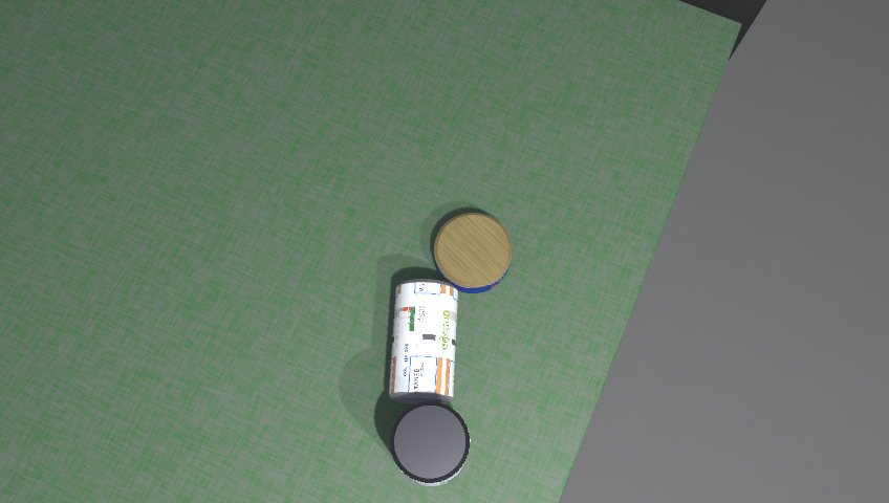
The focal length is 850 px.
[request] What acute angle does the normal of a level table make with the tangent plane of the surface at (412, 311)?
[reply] 67°
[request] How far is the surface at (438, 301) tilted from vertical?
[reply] 65°
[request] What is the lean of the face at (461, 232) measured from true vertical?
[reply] 90°
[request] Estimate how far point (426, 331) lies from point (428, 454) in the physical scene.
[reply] 13.1 cm
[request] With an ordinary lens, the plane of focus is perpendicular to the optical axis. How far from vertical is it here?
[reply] 73°
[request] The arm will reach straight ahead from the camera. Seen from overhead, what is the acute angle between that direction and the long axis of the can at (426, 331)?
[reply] 2°
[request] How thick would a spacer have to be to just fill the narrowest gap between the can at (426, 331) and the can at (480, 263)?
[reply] 0.5 cm
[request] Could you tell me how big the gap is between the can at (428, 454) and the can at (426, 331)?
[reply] 0.8 cm
